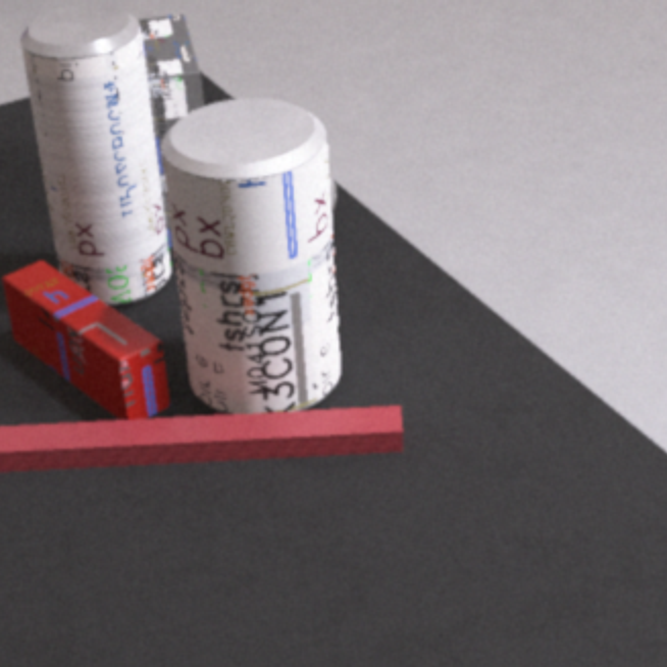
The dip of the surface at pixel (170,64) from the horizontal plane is 1 deg.
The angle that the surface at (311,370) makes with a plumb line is 0 deg.
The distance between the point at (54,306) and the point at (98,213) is 55 mm.
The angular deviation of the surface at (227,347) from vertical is 0 deg.
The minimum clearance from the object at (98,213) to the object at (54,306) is 17 mm.
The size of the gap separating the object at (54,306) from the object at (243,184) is 11 mm.
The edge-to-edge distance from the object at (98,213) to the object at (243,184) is 57 mm.
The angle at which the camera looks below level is 34 deg.
